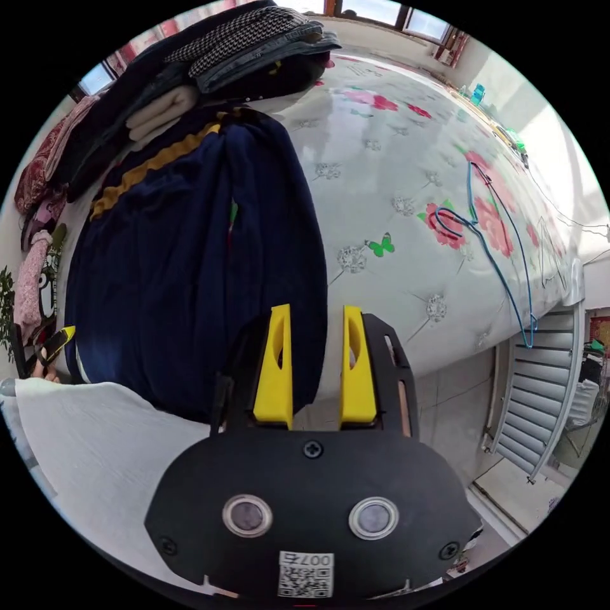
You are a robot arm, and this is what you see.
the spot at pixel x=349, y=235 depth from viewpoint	18.8 centimeters
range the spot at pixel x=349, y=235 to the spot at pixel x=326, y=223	2.9 centimeters
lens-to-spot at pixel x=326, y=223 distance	18.9 centimeters
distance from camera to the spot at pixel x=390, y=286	18.2 centimeters
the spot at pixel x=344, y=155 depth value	19.9 centimeters
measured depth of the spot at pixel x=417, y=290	18.1 centimeters
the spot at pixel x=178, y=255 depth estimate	16.7 centimeters
